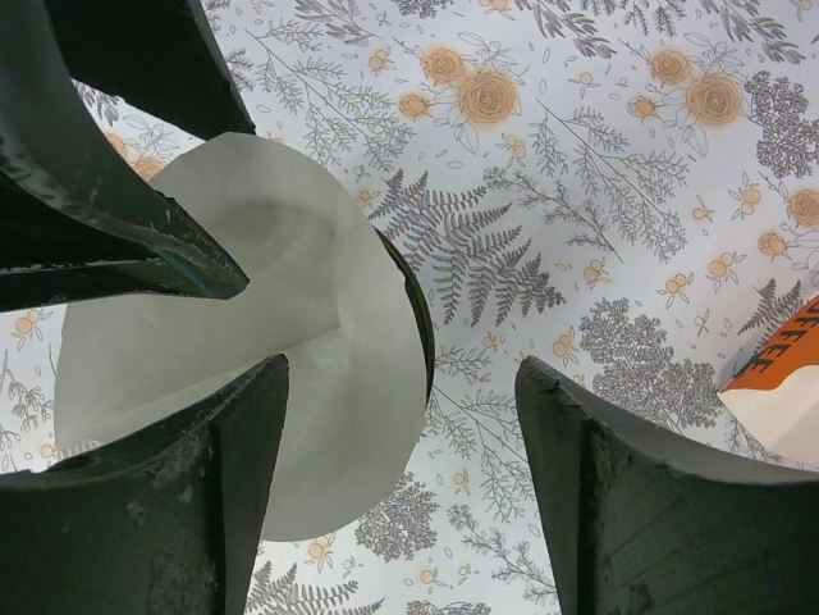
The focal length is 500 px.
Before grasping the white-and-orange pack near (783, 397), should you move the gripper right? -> yes
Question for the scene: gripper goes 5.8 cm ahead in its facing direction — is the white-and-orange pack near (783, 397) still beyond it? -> yes
